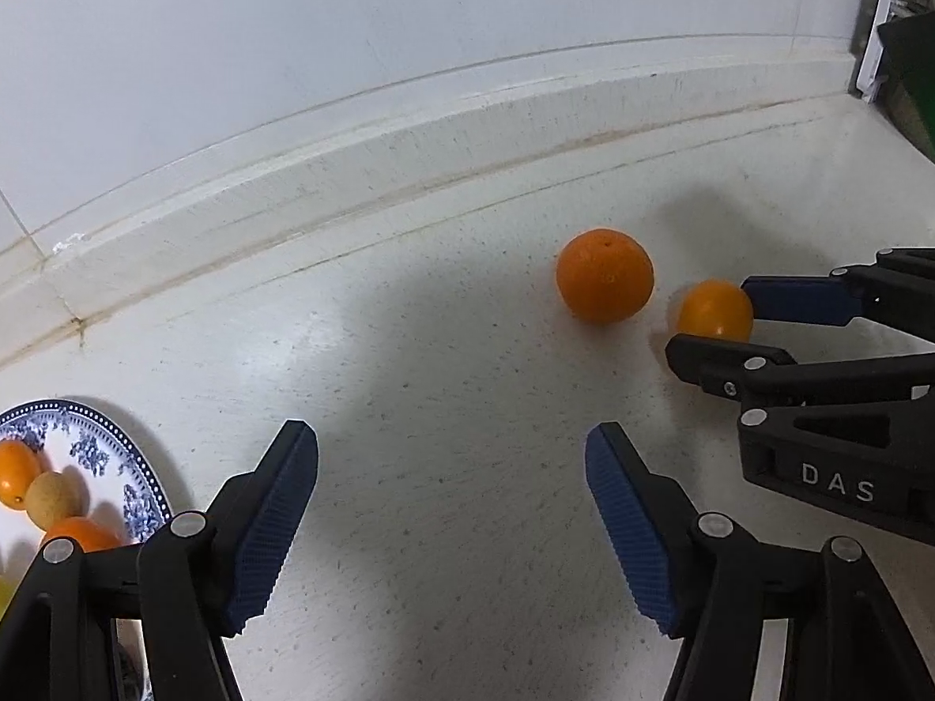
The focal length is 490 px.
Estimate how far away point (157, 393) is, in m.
0.20
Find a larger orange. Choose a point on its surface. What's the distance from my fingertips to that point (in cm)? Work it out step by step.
Where the fingertips would meet: pixel (450, 431), depth ≈ 13.1 cm
Larger orange: pixel (604, 269), depth ≈ 18.0 cm
Ahead = object depth - fingertip depth = 18.0 - 13.1 = 4.9 cm
Right of the fingertips ≈ 5.9 cm
Down from the fingertips ≈ -4.8 cm
Distance = √(ahead² + right² + down²) = √(4.9² + 5.9² + (-4.8)²) = 9.0 cm
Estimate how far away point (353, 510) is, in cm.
15.8
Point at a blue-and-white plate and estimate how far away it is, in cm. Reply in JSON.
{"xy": [77, 439], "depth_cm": 16.7}
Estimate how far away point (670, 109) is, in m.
0.29
